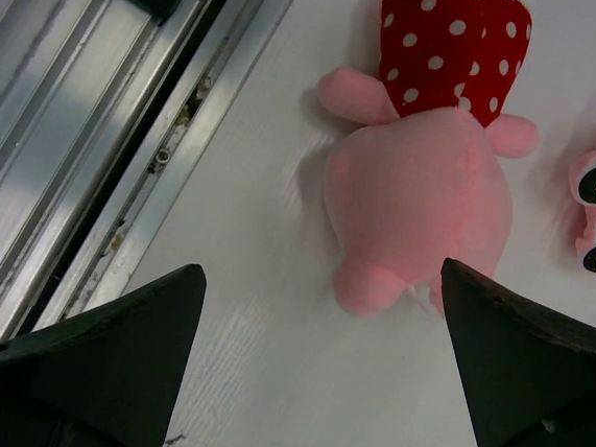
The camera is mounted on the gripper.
Approach-axis distance from fingertips to the plush at (419, 193), please.
About 0.053 m.

